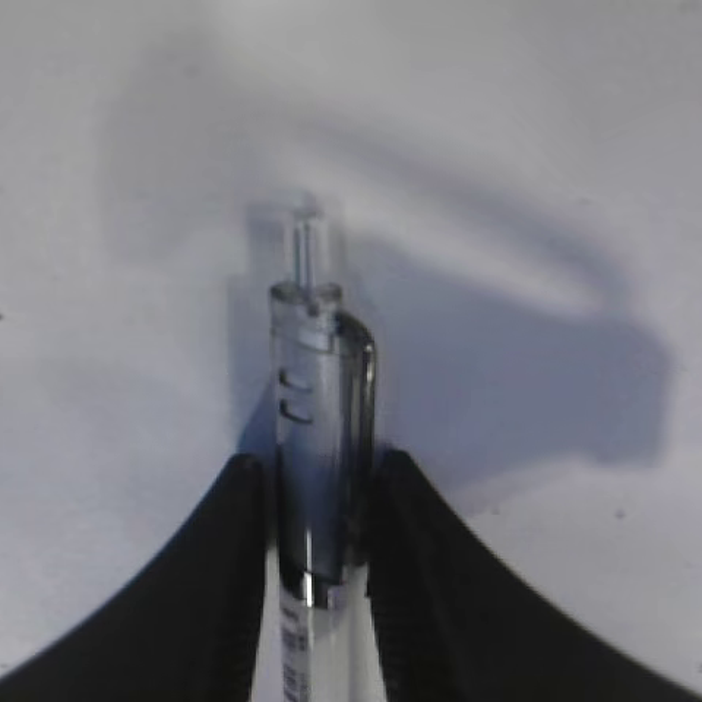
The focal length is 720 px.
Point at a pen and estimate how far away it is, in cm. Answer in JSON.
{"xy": [323, 351], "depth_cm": 10.4}
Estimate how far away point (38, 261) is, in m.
0.111
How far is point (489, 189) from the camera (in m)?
0.103
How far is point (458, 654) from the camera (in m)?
0.066
